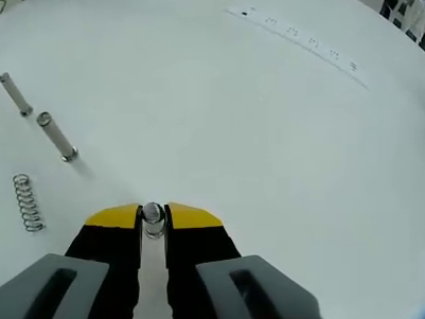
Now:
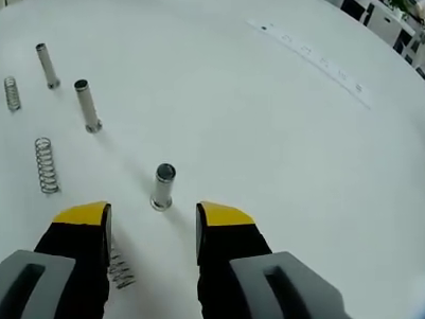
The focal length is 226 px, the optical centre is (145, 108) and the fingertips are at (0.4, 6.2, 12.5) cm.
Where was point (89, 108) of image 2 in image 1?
[60, 139]
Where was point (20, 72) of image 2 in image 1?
out of view
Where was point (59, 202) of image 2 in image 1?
[46, 239]
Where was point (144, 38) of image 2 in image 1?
[118, 44]
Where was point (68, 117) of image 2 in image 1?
[43, 147]
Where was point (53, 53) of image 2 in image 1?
[21, 79]
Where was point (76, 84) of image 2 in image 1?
[40, 118]
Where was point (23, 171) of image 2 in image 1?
[8, 206]
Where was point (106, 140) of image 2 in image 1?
[84, 167]
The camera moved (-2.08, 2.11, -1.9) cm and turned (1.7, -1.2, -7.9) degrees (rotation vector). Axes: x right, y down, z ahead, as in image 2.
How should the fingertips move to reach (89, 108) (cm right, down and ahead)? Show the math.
In image 1: (60, 139)
Lens distortion: too large to triangulate
Depth by eye ~ 19.3 cm
Right of the camera = (x - centre x) * depth / focal length = (89 - 145) * 19.3 / 226 = -4.8 cm
Down from the camera = (y - centre y) * depth / focal length = (108 - 108) * 19.3 / 226 = 0.0 cm
Offset = (right, down, depth) - fingertips = (-4.8, 0.0, 19.3) - (0.4, 6.2, 12.5) = (-5.2, -6.2, 6.8) cm
Between the fingers? no
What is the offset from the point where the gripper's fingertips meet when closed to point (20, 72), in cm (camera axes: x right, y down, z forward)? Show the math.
In image 1: out of view, so can't triangulate
Depth by eye ~ 27.9 cm
Right of the camera ~ -17.5 cm
Down from the camera ~ -5.1 cm
Offset = (right, down, depth) - fingertips = (-17.5, -5.1, 27.9) - (0.4, 6.2, 12.5) = (-17.9, -11.3, 15.4) cm
Between the fingers? no
